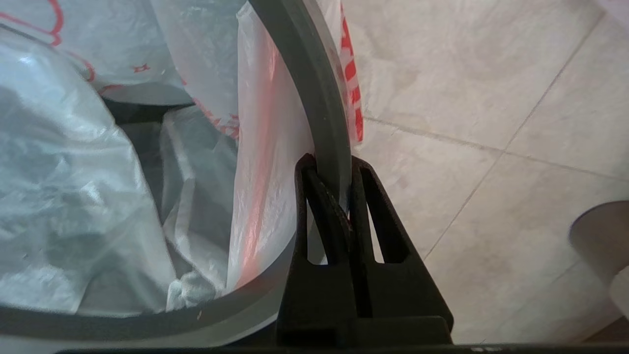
What's the length of the vector from the surface at (562, 269) to the surface at (236, 304)? [m]
=> 0.718 m
Any idea how far the surface at (342, 191) is from the surface at (547, 70)? [m]
=> 0.398 m
Give the range difference of the surface at (547, 70) relative to the surface at (236, 304). [m]
=> 0.217 m
Depth of the surface at (342, 191) from the viewer? [m]
=> 0.121 m
